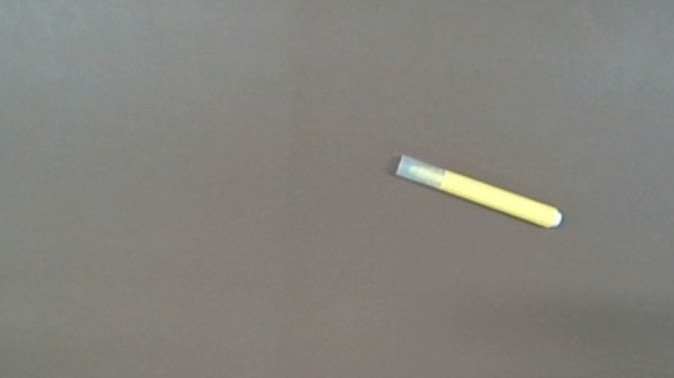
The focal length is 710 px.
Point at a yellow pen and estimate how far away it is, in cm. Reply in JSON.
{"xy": [480, 193], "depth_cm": 54.5}
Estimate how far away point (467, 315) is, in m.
0.57
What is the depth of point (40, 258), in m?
0.57
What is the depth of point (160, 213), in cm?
55.8
